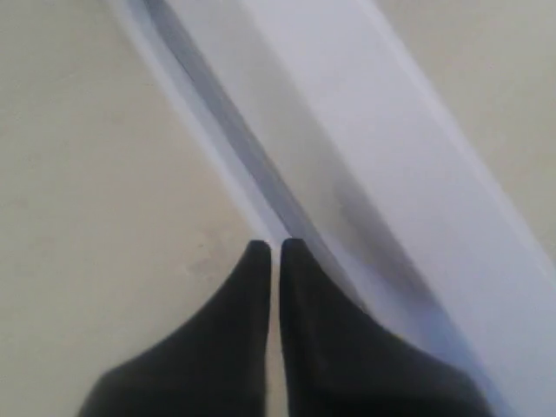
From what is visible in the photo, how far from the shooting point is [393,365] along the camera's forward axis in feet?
0.21

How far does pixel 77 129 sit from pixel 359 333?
28.2 cm

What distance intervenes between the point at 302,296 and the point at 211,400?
4.2cm

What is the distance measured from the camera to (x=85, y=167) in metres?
0.30

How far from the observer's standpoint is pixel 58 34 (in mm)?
319

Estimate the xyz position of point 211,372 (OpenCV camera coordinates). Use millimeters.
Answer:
(-9, 26, 61)

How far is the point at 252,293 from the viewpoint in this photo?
0.305ft

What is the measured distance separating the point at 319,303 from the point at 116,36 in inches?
11.69

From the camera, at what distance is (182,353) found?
0.223 feet

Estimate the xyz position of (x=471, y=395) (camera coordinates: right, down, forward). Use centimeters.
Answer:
(2.4, 2.6, 5.4)

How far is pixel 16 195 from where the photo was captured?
286mm

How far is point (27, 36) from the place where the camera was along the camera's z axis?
1.040 ft

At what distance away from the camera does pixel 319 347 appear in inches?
2.80

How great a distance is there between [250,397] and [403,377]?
22mm

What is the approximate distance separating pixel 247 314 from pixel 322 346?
0.02m

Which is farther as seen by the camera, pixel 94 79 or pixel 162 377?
pixel 94 79

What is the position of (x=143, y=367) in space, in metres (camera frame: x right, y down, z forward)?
(-0.019, 0.026, 0.062)

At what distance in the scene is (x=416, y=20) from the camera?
37.8 cm

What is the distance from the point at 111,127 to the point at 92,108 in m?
0.02
